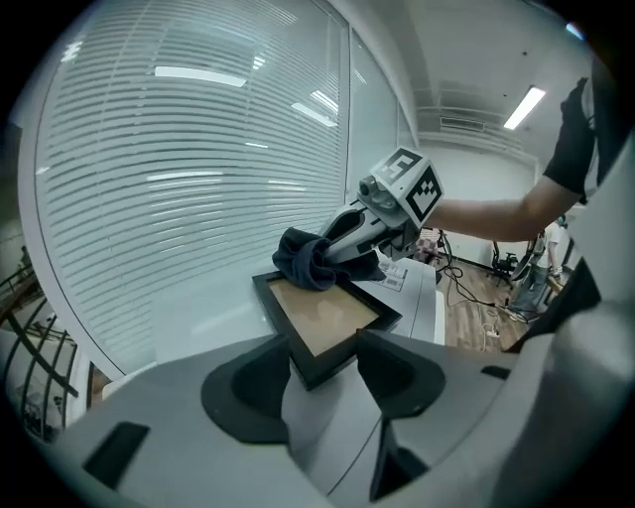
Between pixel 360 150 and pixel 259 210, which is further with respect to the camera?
pixel 360 150

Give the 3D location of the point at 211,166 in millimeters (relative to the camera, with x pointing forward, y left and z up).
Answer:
(301, 271, 225)

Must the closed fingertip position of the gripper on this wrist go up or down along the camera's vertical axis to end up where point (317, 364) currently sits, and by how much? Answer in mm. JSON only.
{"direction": "down", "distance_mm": 34}

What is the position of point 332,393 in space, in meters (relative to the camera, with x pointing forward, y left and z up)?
(0.084, -0.010, -0.099)

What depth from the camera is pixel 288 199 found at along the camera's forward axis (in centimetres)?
52.2

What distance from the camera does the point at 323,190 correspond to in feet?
2.15

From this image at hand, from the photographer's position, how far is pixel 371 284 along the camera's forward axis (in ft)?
0.71

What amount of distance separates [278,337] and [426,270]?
1.006 ft

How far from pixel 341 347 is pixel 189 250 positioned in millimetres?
412

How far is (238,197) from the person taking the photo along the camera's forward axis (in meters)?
0.38

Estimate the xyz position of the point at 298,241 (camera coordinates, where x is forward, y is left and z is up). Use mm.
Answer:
(207, 28, 18)

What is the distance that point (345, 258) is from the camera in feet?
0.65

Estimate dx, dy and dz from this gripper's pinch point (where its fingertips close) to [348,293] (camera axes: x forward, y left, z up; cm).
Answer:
(4.2, -2.4, 1.3)

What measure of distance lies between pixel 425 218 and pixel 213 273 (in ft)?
1.62

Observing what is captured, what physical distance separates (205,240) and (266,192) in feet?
0.77

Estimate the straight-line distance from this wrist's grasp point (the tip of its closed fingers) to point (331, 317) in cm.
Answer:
1.8

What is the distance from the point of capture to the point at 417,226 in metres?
0.17

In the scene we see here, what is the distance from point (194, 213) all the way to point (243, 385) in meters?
0.41

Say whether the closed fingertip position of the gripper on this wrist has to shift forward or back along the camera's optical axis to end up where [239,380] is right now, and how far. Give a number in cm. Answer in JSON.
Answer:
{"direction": "back", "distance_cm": 6.5}

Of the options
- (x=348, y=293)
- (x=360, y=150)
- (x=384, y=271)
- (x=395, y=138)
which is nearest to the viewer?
(x=348, y=293)

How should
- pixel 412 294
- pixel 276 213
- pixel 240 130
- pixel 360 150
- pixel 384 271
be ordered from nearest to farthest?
pixel 412 294, pixel 384 271, pixel 240 130, pixel 276 213, pixel 360 150

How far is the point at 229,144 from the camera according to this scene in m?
0.31

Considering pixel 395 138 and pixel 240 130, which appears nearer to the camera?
pixel 240 130

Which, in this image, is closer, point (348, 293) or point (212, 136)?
point (348, 293)

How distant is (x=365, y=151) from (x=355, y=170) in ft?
0.67

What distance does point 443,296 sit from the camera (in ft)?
1.81

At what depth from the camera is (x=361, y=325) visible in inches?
4.78
